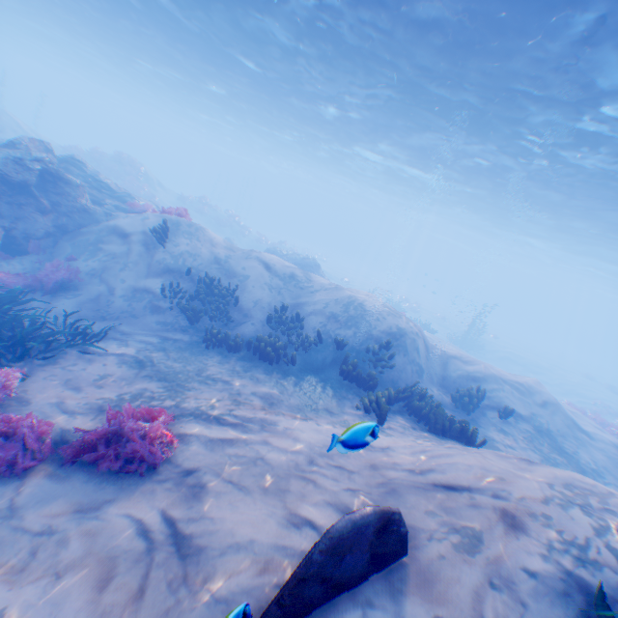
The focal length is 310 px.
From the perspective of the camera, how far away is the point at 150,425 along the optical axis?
16.1ft

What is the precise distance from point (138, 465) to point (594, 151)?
2080 centimetres

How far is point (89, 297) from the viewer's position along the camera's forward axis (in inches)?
405

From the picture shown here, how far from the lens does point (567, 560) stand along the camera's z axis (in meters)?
3.54

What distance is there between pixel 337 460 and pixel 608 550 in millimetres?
3568

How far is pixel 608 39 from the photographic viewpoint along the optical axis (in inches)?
339

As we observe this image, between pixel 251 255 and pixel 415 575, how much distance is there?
38.8ft

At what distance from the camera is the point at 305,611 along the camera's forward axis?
2959 millimetres

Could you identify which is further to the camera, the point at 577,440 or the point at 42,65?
the point at 42,65

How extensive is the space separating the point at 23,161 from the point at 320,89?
16.1 meters

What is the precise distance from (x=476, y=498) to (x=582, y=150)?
1784cm

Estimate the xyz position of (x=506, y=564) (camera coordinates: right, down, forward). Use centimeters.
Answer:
(223, 289, 349)

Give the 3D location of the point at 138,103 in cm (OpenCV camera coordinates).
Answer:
(-3009, -3623, 5456)

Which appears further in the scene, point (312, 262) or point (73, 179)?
point (312, 262)

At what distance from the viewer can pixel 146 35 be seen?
852 inches

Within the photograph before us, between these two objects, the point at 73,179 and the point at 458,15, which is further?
the point at 73,179

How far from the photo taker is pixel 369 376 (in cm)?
928

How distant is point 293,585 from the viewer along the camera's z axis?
2826mm

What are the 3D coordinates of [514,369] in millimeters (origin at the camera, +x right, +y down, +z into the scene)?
(21292, 6262, 32062)

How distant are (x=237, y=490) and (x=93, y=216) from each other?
13.2 metres

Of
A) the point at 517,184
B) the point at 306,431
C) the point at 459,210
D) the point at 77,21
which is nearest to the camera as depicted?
the point at 306,431

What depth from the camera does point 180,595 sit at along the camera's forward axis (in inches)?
123

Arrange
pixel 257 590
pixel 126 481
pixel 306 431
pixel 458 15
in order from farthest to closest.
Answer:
1. pixel 458 15
2. pixel 306 431
3. pixel 126 481
4. pixel 257 590
